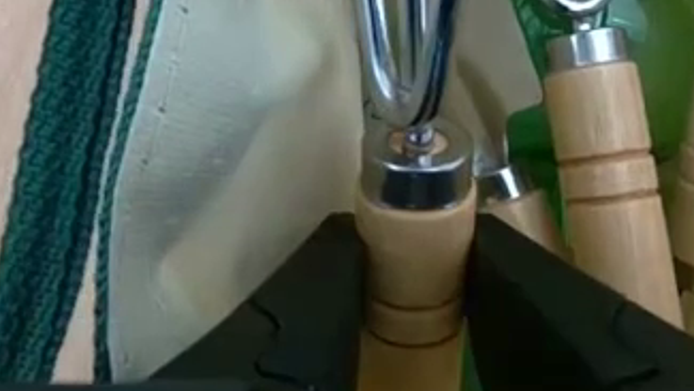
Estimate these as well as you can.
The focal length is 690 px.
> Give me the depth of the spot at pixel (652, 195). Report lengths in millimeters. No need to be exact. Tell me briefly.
Roughly 118 millimeters from the viewpoint.
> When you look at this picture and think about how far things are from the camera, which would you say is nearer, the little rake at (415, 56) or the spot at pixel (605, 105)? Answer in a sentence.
It's the little rake at (415, 56).
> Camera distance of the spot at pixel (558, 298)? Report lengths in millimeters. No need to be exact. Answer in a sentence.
That's 77 millimeters.
